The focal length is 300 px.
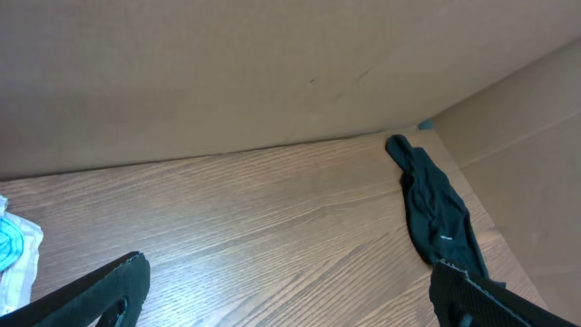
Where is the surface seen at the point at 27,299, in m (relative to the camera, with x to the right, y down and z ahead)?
(-0.290, 0.148, 0.321)

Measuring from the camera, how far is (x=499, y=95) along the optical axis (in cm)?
89.1

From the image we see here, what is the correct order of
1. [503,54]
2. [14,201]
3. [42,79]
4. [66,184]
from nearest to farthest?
[42,79] → [14,201] → [66,184] → [503,54]

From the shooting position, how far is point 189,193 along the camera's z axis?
0.50 metres

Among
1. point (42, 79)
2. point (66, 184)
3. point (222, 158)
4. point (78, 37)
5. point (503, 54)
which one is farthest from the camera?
point (503, 54)

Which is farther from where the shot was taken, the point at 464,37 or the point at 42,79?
the point at 464,37

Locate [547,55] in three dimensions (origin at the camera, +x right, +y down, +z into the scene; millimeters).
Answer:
(684, -290, 779)

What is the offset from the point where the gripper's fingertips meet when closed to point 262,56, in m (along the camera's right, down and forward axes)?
(-0.031, -0.152, 0.228)

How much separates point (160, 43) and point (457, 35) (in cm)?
41.9

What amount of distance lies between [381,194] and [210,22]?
0.61m

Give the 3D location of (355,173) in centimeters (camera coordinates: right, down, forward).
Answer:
(15.9, 2.2, 73.9)

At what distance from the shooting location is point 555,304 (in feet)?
2.84

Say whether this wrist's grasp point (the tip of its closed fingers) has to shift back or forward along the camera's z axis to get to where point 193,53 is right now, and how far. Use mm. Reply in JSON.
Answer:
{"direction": "forward", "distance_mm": 186}

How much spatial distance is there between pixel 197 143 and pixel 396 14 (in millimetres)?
341

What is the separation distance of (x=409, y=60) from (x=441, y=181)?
519 mm

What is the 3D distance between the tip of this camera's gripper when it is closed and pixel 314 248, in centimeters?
49.5

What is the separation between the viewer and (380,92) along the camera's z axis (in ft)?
1.84

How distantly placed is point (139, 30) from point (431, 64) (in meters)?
0.47

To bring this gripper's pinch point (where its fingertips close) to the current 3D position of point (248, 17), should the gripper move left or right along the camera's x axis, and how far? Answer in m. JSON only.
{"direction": "left", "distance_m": 0.038}

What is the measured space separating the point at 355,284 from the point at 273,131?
1.109 ft

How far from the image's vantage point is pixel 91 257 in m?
0.39

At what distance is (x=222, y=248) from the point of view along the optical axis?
1.584ft

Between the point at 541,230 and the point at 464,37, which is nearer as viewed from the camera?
the point at 464,37

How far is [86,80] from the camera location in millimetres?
267

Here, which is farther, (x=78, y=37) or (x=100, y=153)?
(x=100, y=153)

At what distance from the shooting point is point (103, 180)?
0.44m

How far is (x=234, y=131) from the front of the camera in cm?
48.7
